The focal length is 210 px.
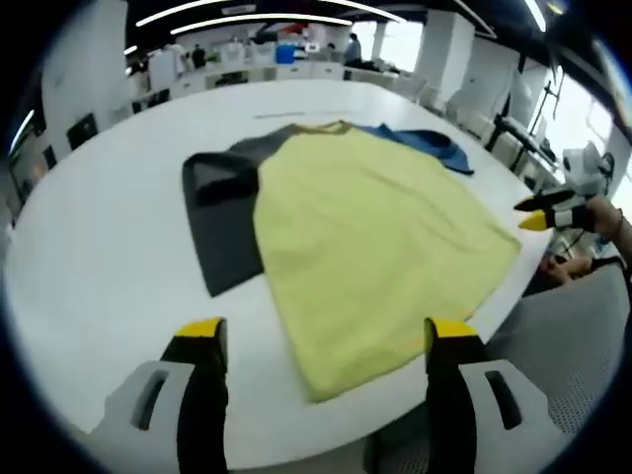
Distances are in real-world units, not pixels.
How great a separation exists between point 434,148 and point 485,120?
1942 mm

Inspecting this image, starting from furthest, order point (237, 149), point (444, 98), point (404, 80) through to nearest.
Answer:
point (444, 98)
point (404, 80)
point (237, 149)

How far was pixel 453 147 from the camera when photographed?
41.1 cm

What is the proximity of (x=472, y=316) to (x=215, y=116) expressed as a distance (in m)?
0.660

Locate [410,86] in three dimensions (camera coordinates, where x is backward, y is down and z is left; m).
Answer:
(-1.975, -1.799, -1.067)

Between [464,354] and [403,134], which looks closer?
[464,354]

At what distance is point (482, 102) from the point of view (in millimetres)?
2766

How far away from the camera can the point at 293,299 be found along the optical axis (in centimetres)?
16.4

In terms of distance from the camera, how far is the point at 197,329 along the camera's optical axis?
8.4 cm

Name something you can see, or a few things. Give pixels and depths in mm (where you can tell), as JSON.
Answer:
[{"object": "grey sleeve", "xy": [222, 212], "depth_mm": 223}, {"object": "white round table", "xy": [109, 267]}, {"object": "grey mesh chair", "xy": [583, 336]}, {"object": "blue sleeve", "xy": [425, 141], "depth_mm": 427}]

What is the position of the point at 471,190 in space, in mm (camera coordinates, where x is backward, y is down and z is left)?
(-327, -81, -285)

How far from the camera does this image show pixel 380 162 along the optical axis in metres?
0.322

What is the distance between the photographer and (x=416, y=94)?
204.5cm

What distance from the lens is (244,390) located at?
113mm

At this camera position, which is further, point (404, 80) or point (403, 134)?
point (404, 80)

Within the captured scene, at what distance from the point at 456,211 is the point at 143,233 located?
0.431 metres

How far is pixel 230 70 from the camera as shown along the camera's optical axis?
1.532 metres

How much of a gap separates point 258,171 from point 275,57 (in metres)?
2.391
